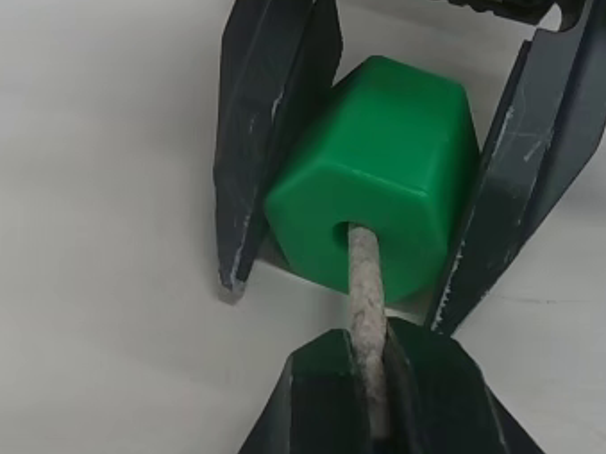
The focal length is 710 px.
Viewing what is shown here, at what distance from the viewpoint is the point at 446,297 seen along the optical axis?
0.11m

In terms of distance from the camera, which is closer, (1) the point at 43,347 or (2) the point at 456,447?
(2) the point at 456,447

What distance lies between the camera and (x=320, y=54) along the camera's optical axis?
4.94 inches

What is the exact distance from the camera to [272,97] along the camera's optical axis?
11.4cm

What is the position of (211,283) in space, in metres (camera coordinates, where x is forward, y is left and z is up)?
(0.127, 0.017, -0.010)

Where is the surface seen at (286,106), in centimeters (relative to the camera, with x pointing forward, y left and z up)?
(11.6, 0.3, 1.9)

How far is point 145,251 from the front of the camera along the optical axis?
5.17 inches

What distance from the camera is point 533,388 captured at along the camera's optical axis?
12.0 centimetres

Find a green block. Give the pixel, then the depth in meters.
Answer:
(370, 179), 0.109 meters

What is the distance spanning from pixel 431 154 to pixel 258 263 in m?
0.04

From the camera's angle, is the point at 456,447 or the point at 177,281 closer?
the point at 456,447

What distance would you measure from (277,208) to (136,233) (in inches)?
1.27

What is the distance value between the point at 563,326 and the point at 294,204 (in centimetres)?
5.7

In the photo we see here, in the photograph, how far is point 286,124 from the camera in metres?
0.12

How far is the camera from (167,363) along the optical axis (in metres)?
0.12

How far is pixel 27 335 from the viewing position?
117mm
